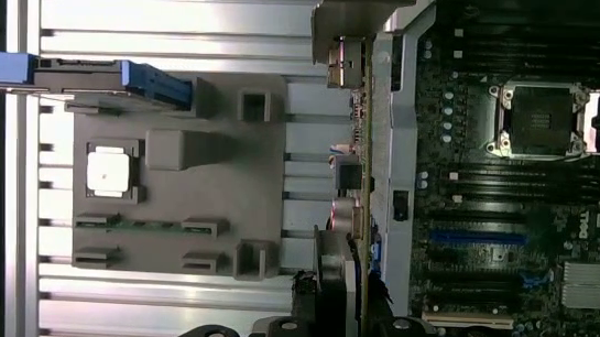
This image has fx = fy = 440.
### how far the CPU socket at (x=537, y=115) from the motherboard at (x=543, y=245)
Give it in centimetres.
Roughly 12.7 centimetres.

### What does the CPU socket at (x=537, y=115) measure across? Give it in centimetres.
Maybe 8.2 centimetres.

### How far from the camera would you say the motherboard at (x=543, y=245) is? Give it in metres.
Approximately 0.423 metres.

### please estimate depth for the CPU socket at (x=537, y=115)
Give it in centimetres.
Its depth is about 41.6 centimetres.

